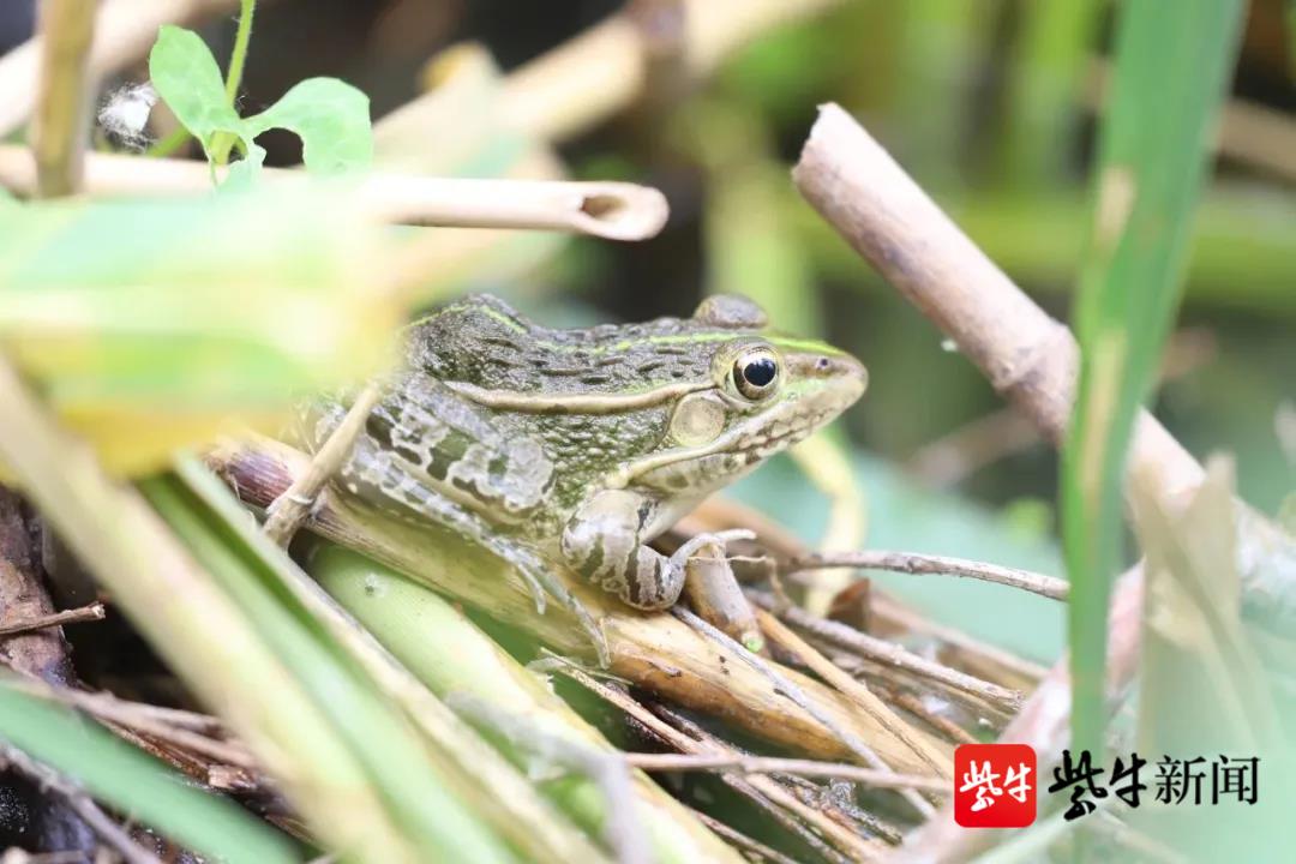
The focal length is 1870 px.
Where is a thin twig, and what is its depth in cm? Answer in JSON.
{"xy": [787, 768], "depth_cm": 17.5}
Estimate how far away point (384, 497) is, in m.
0.203
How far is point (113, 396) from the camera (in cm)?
15.3
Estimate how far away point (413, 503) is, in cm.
20.5
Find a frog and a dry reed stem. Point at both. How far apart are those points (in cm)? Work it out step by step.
Frog: at (585, 435), depth ~ 23.2 cm
Dry reed stem: at (936, 568), depth ~ 20.7 cm
Difference in the image plane ~ 4.2 cm
Depth difference = 23.2 - 20.7 = 2.5 cm
Total distance = sqrt(difference in the image plane**2 + depth difference**2) = sqrt(4.2**2 + 2.5**2) = 4.9 cm
